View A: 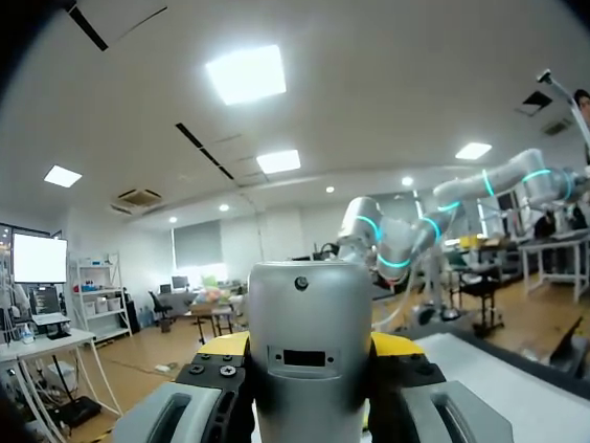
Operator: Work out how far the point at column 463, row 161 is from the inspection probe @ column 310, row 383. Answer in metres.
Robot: 5.33
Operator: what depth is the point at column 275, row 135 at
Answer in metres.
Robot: 2.65
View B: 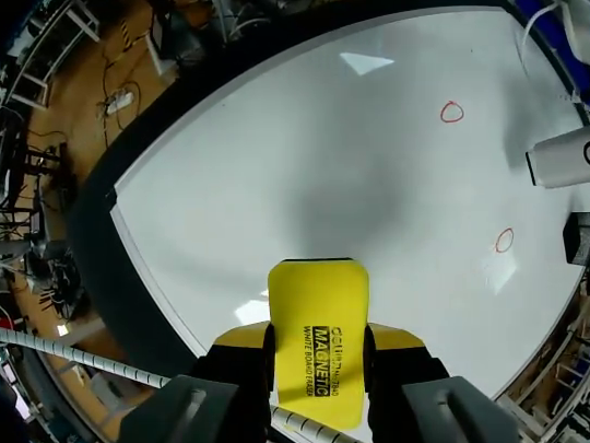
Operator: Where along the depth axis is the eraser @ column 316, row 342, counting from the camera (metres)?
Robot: 0.09
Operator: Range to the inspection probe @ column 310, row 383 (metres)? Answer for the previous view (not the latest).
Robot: 0.06
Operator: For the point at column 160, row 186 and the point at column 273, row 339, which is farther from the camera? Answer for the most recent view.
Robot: point at column 160, row 186
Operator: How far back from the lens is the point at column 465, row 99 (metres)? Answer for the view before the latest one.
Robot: 1.82
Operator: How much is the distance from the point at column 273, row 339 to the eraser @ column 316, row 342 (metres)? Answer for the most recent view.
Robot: 0.02
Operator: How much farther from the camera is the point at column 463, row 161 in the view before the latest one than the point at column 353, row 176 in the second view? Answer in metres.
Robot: 3.48
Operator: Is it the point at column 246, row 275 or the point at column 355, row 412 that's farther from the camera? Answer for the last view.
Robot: point at column 246, row 275
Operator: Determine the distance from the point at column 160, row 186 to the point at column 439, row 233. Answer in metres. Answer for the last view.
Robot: 0.29
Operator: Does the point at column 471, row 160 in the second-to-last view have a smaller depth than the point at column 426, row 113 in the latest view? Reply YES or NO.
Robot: NO
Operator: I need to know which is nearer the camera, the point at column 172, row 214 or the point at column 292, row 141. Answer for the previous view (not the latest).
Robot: point at column 292, row 141
